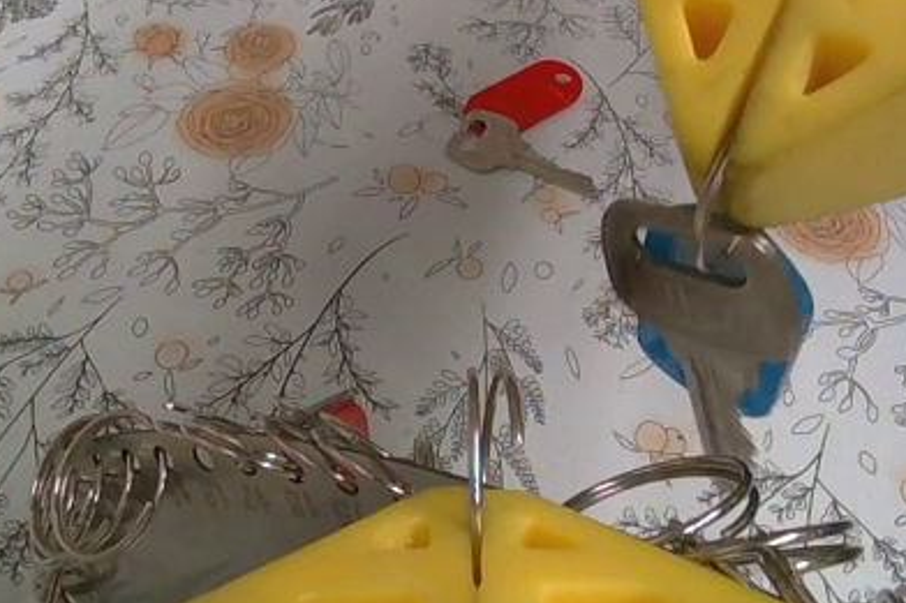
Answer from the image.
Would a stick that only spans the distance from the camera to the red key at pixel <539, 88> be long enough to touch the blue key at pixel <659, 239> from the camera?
yes
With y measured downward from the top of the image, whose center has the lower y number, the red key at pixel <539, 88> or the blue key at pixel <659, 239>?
the red key
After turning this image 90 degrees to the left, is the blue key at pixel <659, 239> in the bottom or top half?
top
